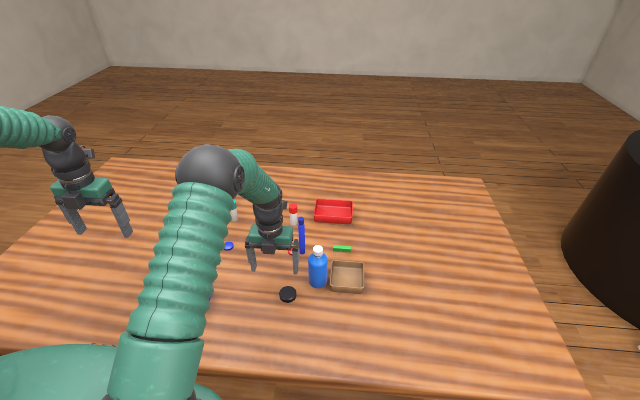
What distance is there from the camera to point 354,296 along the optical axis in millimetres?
979

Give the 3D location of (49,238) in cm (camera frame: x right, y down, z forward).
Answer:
(-92.8, 13.2, 115.9)

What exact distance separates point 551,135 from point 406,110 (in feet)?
4.951

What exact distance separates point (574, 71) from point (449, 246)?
5.115 m

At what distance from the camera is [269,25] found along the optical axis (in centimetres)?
471.3

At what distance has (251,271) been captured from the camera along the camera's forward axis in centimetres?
105.0

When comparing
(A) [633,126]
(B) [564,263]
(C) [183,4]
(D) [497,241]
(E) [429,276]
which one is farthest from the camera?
(C) [183,4]

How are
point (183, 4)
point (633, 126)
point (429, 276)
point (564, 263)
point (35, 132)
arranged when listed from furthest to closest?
point (183, 4), point (633, 126), point (564, 263), point (429, 276), point (35, 132)

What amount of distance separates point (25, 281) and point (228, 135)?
8.523 ft

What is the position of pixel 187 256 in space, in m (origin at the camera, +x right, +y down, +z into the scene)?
(-0.164, 0.070, 0.418)

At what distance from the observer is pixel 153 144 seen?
3.290m

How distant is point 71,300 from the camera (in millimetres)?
962

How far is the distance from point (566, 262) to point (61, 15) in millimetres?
6017

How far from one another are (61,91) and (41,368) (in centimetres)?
510.9

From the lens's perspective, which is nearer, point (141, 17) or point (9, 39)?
point (9, 39)

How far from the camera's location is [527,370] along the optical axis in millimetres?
814

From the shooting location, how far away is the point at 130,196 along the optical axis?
1349 mm

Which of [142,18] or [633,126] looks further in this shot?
[142,18]

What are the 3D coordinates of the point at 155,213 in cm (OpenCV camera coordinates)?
(-61.7, 5.1, 126.7)

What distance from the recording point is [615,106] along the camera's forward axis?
411.4 cm

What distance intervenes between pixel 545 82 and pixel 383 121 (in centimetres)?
282.3

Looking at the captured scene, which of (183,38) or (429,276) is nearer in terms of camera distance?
(429,276)

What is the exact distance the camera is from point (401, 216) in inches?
49.69
